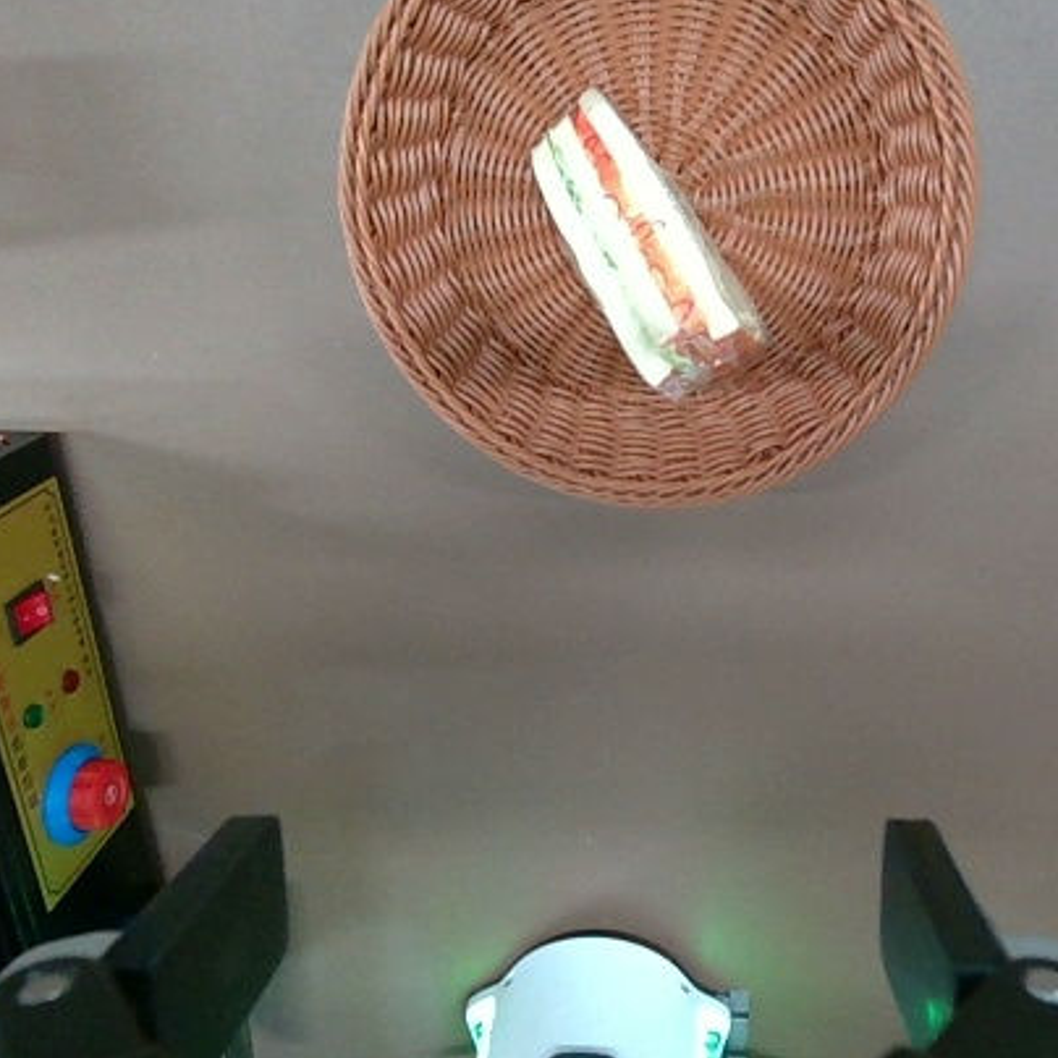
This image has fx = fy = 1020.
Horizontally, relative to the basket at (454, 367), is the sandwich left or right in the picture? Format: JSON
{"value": "right"}
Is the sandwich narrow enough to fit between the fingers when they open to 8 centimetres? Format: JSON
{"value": true}
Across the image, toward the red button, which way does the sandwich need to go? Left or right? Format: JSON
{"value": "left"}
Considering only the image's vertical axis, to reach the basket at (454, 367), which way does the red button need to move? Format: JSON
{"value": "up"}
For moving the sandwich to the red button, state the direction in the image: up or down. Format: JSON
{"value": "down"}
